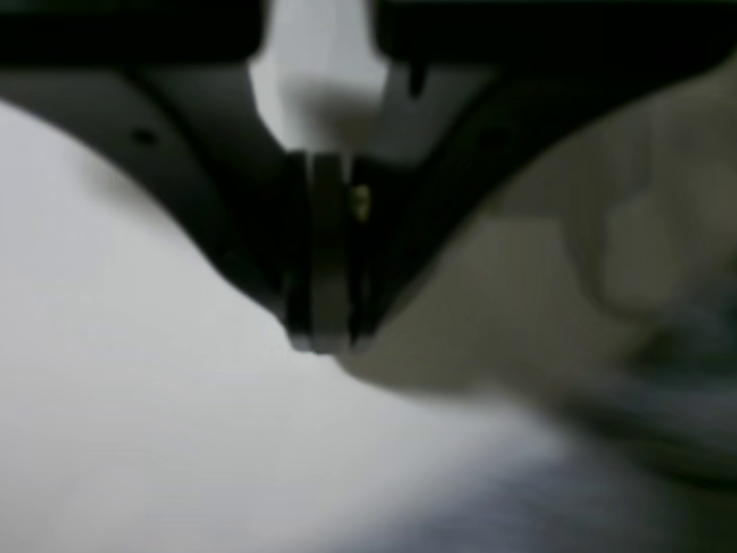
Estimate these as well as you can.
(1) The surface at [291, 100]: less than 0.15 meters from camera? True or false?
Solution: True
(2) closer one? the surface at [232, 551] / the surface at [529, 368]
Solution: surface at [232, 551]
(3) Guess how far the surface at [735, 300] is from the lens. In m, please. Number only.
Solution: 0.168
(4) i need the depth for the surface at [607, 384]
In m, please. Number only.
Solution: 0.152
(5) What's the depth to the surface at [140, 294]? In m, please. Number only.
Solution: 0.106
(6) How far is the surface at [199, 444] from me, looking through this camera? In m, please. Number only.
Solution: 0.112
